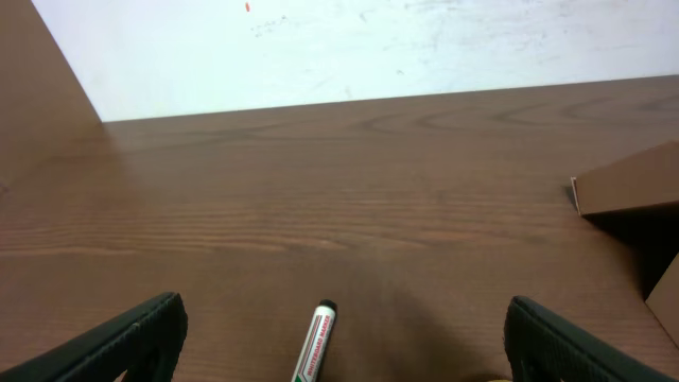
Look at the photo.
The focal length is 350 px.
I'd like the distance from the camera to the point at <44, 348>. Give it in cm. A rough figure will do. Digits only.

28

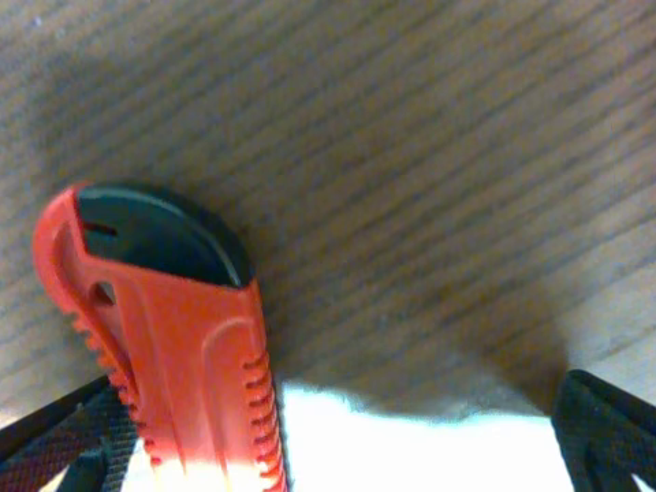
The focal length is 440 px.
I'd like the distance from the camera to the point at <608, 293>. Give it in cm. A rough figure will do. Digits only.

9

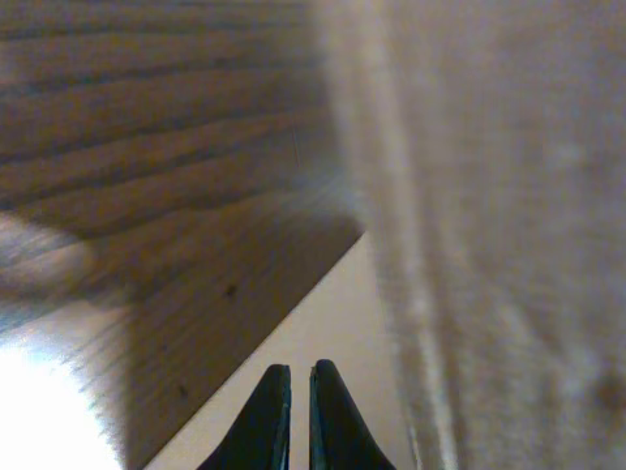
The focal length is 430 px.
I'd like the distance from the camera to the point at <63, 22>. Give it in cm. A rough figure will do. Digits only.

11

